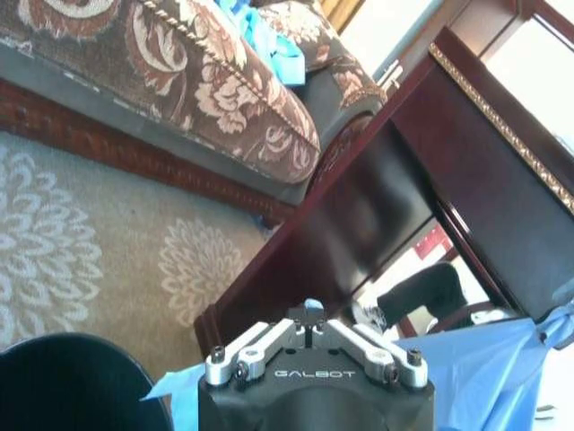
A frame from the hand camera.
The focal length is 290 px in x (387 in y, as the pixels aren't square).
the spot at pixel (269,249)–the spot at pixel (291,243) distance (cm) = 5.6
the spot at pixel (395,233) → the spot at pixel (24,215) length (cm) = 120.5
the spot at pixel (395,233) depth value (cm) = 125.5
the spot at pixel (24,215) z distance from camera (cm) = 62.6
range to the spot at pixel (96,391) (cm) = 38.6
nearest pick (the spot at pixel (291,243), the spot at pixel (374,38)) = spot at pixel (291,243)
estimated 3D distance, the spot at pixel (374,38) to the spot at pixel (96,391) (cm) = 282.5
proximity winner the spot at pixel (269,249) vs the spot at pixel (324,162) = spot at pixel (269,249)
